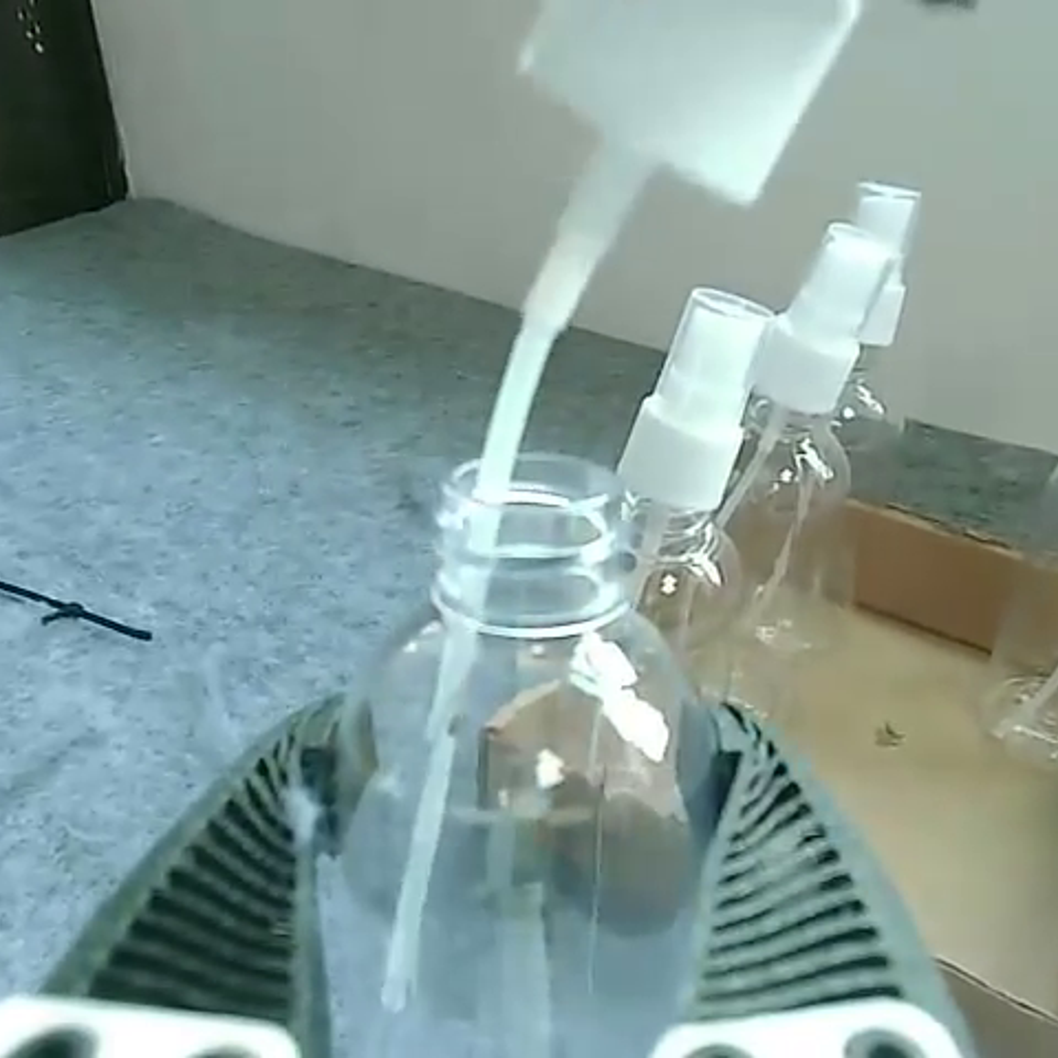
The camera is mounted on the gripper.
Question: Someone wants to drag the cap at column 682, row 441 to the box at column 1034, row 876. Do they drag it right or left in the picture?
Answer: right

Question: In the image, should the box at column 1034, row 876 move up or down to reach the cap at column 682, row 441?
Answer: up

